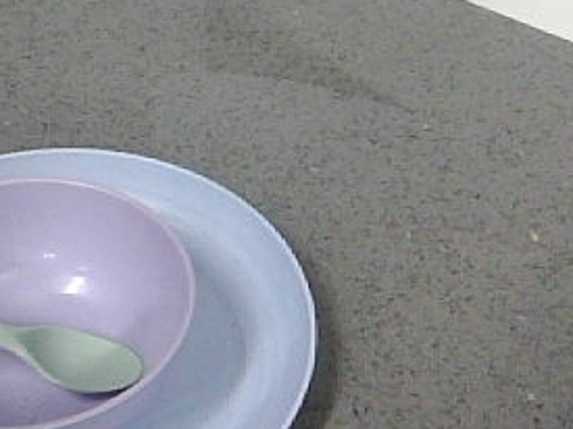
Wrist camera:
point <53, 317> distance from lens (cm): 47.3
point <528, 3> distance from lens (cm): 68.4
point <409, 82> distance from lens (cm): 63.9
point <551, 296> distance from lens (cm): 52.1
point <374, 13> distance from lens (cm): 68.8
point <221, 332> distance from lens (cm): 48.0
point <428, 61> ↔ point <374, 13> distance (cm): 5.7
